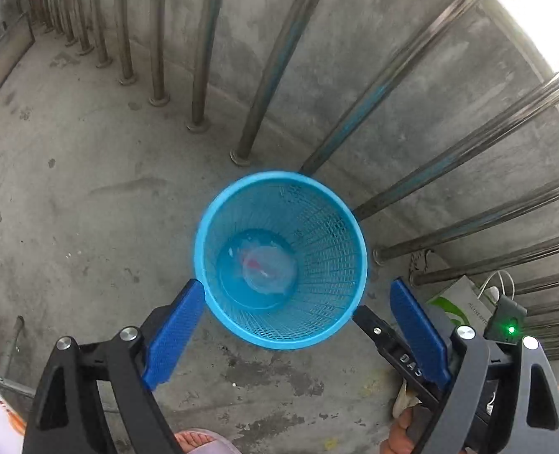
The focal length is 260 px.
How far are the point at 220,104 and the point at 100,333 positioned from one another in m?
0.63

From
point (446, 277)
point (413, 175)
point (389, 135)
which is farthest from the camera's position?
point (446, 277)

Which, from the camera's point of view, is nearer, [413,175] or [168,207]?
[413,175]

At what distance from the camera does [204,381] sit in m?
0.44

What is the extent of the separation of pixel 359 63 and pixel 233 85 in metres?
0.34

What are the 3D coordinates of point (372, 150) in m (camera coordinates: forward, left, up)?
(0.540, -0.210, 0.173)

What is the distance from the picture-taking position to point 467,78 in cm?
27.9

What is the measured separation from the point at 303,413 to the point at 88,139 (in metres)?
0.84

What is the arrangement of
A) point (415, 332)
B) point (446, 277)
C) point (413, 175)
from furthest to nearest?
1. point (446, 277)
2. point (413, 175)
3. point (415, 332)

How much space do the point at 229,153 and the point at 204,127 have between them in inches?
3.90

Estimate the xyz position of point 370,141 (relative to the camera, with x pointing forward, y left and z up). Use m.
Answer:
(0.523, -0.200, 0.190)

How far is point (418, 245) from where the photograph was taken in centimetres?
51.1

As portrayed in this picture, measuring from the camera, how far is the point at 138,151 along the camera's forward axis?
0.53 m

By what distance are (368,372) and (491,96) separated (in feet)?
2.16

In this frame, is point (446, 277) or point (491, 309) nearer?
point (491, 309)

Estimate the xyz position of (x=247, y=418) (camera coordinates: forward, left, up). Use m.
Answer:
(0.438, 0.077, -0.412)

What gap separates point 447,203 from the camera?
51.9 cm

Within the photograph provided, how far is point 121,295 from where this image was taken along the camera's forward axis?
44.1cm

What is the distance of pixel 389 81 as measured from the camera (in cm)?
27.1

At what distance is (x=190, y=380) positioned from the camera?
0.43 meters

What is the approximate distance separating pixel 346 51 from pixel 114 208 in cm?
56.5

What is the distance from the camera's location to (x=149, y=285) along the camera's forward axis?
46.5 cm
